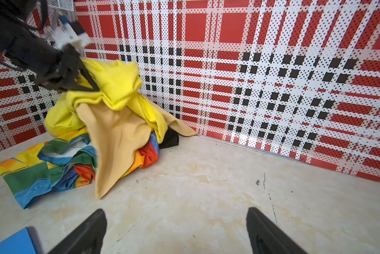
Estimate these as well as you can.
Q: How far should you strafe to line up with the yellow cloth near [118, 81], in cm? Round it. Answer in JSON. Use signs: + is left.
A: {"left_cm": 13}
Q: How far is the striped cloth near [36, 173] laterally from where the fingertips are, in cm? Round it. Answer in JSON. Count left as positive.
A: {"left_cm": 30}
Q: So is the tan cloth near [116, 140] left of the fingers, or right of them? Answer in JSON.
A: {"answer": "left"}
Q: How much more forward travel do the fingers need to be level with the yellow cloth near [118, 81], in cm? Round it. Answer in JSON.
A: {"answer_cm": 31}
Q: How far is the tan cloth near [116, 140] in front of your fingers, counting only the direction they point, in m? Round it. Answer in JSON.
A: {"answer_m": 0.27}
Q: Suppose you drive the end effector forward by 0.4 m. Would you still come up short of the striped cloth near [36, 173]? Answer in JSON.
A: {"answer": false}
